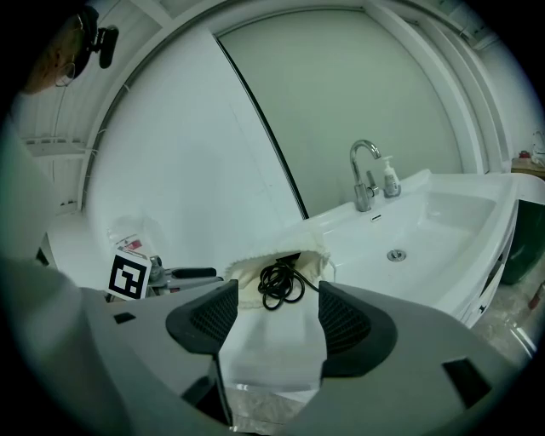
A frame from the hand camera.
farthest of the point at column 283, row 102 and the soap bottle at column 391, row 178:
the point at column 283, row 102
